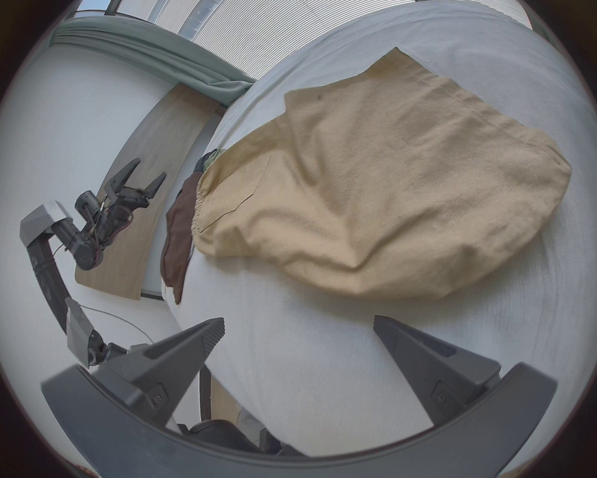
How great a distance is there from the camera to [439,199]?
84 millimetres

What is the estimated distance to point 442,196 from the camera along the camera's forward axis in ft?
0.27

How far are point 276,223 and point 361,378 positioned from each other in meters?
0.13

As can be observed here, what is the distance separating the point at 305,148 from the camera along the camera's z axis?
0.542 ft

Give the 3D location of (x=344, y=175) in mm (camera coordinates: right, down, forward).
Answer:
(44, -60, 142)

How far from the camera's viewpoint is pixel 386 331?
7.6 centimetres

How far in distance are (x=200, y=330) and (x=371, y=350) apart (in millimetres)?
104

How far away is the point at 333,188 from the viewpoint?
146 millimetres

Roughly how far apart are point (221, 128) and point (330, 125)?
918 millimetres

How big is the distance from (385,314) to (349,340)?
3.2 centimetres

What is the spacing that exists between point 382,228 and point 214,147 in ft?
2.71

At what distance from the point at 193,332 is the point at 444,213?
0.520 feet

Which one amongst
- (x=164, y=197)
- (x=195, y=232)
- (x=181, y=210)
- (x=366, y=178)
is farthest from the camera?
(x=164, y=197)

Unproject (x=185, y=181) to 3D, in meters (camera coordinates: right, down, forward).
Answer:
(-0.413, -0.213, 0.502)

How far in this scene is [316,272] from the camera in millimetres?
104

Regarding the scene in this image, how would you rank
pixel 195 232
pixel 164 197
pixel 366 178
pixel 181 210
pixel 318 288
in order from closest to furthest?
pixel 318 288 → pixel 366 178 → pixel 195 232 → pixel 181 210 → pixel 164 197

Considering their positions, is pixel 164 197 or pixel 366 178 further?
pixel 164 197

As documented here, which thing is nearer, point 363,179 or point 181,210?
point 363,179

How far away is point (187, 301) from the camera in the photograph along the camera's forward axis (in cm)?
33.7

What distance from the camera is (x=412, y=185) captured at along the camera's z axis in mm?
99

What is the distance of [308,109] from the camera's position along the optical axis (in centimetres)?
16.3

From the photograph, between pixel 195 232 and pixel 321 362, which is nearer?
pixel 321 362

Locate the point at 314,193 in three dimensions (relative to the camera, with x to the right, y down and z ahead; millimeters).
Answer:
(18, -48, 164)
